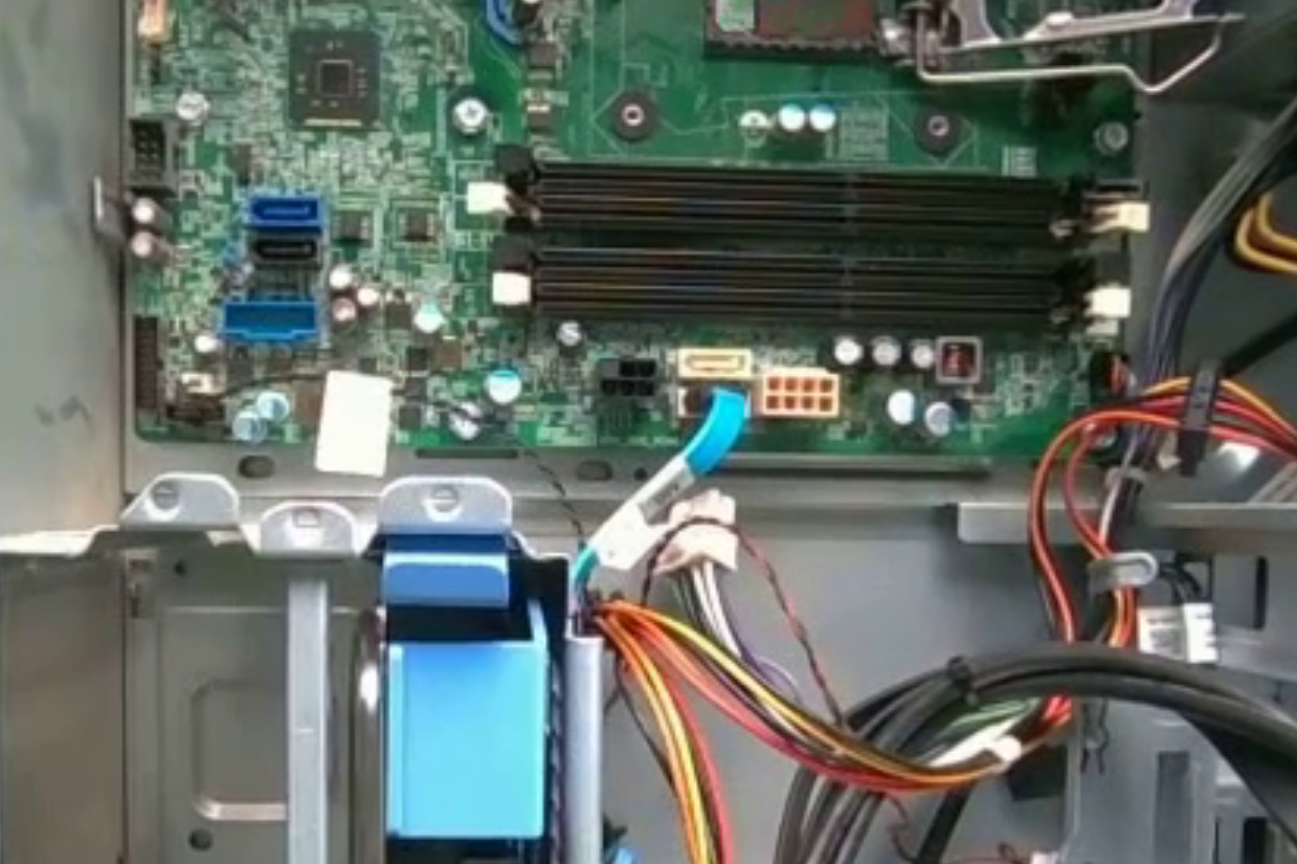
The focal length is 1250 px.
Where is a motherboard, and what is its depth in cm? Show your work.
Position in the image: (529, 117)
Opposite edges: (127, 139), (1132, 139)
Span in pixels = 1132 - 127 = 1005 px
Physical span ≈ 24.7 cm
Distance = focal length · physical span / span in pixels = 1250 · 24.7 / 1005 = 30.7 cm
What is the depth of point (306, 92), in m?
0.30
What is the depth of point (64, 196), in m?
0.26
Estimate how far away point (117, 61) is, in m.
0.29
